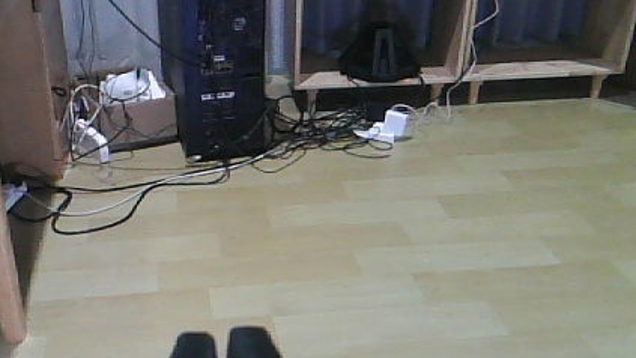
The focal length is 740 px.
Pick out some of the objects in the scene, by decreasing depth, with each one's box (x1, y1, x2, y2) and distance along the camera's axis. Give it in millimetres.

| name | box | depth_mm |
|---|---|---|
| small white object | [355, 108, 409, 144] | 2450 |
| cardboard box | [96, 83, 177, 152] | 2387 |
| small white object | [75, 119, 110, 164] | 2356 |

